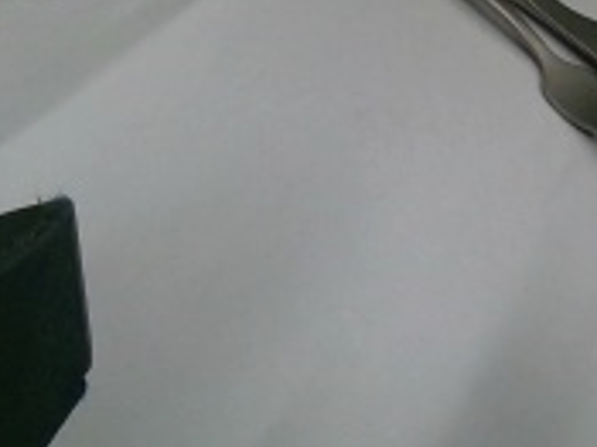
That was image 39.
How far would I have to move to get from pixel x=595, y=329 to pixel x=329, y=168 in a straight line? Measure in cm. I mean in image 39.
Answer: 7.4
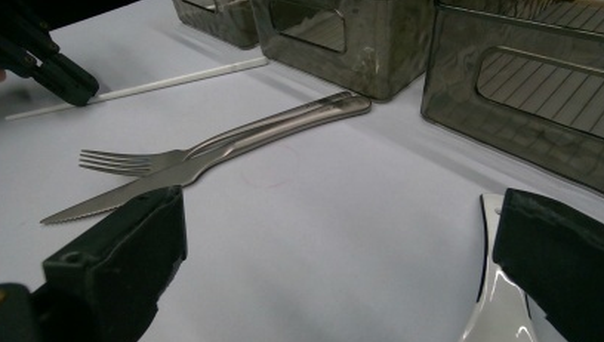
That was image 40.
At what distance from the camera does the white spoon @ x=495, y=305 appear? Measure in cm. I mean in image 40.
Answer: 13.2
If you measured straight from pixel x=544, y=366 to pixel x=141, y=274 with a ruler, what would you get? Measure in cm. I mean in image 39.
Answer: 8.8
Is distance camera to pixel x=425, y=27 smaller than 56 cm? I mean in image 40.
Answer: yes
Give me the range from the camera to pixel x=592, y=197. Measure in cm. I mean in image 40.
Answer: 16.2
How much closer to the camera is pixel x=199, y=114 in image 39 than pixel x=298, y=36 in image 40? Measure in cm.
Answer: 7.8
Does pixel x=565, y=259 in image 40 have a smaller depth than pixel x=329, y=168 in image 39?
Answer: yes
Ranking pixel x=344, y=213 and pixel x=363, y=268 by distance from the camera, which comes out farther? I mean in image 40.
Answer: pixel x=344, y=213
